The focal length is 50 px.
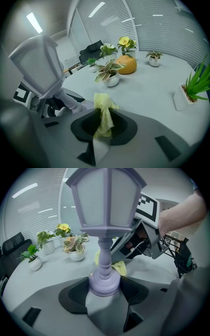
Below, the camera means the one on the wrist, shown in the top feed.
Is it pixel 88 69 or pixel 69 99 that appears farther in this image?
pixel 88 69

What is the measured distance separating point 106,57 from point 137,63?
20.1 cm

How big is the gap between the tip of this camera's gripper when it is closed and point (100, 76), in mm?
77

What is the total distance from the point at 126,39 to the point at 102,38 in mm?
886

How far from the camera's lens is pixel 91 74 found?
31.4cm

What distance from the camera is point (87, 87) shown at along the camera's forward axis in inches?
8.72

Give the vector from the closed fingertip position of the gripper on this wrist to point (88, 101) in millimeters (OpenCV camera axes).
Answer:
(-37, -1, 22)

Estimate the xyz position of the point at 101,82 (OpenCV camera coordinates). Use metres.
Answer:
(-0.014, -0.005, 0.218)

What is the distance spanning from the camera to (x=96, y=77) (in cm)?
13.6

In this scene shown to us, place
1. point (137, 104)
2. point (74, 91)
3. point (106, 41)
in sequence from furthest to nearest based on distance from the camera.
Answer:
point (106, 41)
point (74, 91)
point (137, 104)

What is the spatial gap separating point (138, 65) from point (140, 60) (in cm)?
8.2

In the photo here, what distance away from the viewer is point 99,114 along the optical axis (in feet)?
0.30

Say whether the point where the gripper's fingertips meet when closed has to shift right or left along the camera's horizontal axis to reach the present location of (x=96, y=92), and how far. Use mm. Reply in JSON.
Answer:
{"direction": "left", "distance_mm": 23}

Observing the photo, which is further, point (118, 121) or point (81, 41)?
point (81, 41)

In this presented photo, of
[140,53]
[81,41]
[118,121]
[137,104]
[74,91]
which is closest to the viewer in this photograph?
[118,121]

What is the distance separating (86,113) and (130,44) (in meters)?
0.34

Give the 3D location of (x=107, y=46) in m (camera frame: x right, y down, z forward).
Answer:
(0.020, -0.232, 0.272)

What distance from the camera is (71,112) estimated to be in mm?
135

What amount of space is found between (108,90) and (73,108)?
0.12 m

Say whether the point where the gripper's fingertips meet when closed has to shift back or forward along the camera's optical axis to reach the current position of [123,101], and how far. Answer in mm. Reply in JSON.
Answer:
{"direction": "forward", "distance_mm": 19}

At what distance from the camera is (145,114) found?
0.263 feet

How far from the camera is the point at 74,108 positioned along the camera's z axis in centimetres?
8.4

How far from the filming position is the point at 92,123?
6.9 centimetres

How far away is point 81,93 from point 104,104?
14.4 centimetres

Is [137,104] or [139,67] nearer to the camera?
[137,104]

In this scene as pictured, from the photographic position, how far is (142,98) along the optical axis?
0.11 m

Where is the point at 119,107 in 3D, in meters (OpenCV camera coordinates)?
(0.039, 0.061, 0.116)
